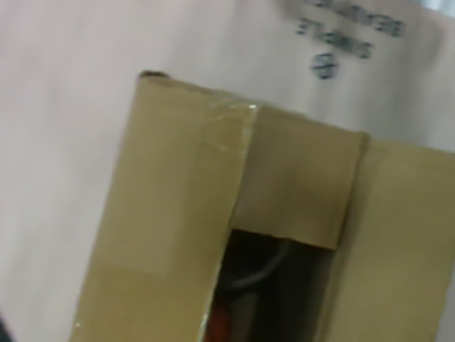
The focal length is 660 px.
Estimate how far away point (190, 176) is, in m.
0.279
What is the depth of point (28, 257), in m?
0.413
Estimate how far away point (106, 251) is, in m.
0.280
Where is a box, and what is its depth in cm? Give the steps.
Position in the image: (246, 180)
Endpoints: (97, 239), (437, 330)
Span in the image = √((437 - 97)² + (330 - 239)²) = 352 px
True span ≈ 15.1 cm
Depth = focal length · true span / span in the image = 660 · 15.1 / 352 = 28.3 cm
